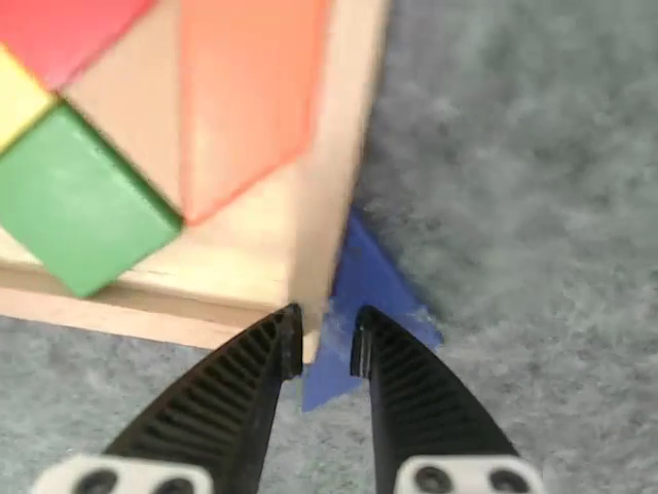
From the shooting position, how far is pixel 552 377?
143 mm

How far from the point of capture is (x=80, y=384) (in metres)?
0.152

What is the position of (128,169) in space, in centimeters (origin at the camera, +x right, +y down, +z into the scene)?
(-4.5, -1.7, 10.8)

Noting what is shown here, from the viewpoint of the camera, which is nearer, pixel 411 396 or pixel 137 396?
pixel 411 396

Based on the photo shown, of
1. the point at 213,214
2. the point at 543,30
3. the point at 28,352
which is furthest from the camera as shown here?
the point at 28,352

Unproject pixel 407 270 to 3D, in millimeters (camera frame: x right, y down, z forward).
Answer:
(23, 8, 126)

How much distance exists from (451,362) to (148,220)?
0.313 ft

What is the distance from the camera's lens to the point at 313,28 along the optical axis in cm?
9.1

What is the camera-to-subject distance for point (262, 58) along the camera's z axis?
0.309ft

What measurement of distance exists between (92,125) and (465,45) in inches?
3.24

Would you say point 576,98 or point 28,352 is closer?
point 576,98

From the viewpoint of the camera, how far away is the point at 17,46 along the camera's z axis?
9.3 cm

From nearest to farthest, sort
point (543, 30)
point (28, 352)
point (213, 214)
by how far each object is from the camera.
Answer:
point (543, 30)
point (213, 214)
point (28, 352)

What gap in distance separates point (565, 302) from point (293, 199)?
80 millimetres

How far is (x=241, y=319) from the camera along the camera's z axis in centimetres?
13.2

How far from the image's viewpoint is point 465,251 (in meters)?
0.122

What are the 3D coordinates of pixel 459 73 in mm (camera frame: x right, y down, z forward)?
(29, -36, 99)

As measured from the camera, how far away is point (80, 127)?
4.02 inches

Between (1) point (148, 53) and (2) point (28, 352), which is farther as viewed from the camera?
(2) point (28, 352)

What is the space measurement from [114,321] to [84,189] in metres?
0.040

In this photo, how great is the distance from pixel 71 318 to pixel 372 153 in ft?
0.306

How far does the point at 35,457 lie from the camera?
0.172 m

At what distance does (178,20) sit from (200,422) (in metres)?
0.078
